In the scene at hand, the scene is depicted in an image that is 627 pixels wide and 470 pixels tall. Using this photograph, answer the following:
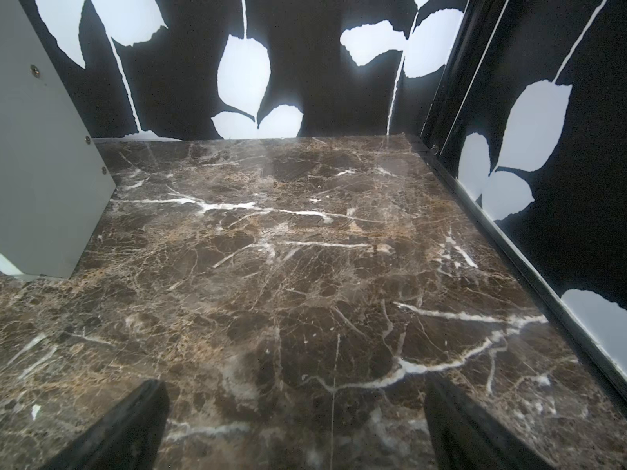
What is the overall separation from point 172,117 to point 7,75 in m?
0.23

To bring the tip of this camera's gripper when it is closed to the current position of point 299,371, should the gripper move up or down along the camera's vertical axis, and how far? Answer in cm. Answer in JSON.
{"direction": "down", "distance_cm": 3.2}

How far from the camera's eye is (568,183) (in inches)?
11.12

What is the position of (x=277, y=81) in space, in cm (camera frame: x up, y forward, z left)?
(20.1, 37.3, 5.3)

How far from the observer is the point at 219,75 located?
1.173 ft

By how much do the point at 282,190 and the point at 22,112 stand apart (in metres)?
0.22

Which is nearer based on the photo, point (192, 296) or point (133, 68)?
point (192, 296)

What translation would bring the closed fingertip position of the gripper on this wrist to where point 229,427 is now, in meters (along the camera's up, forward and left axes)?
(-0.053, 0.055, 0.043)

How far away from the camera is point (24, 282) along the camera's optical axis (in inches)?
7.78

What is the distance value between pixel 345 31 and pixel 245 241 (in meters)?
0.29

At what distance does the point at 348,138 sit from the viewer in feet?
1.33

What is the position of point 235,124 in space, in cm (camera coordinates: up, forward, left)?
(16.0, 40.5, 12.3)

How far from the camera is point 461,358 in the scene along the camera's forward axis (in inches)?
7.55

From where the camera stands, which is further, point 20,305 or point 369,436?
point 20,305

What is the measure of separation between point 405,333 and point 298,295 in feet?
0.28

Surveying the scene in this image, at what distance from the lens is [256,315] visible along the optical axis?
0.20 m

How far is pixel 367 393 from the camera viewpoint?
0.17 meters

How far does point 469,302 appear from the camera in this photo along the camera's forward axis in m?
0.22

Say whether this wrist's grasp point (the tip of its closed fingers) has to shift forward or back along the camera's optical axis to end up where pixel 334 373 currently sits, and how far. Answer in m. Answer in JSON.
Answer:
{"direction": "forward", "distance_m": 0.082}

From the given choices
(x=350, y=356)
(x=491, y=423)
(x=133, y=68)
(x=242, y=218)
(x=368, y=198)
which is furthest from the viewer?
(x=133, y=68)

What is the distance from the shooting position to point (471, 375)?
0.18 m

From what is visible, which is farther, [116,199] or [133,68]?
[133,68]

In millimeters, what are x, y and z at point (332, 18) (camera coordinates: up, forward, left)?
(251, 336, -22)

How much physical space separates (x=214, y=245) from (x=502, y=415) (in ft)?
0.79

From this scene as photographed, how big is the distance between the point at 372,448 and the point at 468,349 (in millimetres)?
97

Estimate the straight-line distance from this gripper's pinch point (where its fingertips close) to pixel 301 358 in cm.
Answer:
9.1

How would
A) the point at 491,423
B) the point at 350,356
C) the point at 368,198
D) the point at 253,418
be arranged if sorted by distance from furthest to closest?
1. the point at 368,198
2. the point at 350,356
3. the point at 253,418
4. the point at 491,423
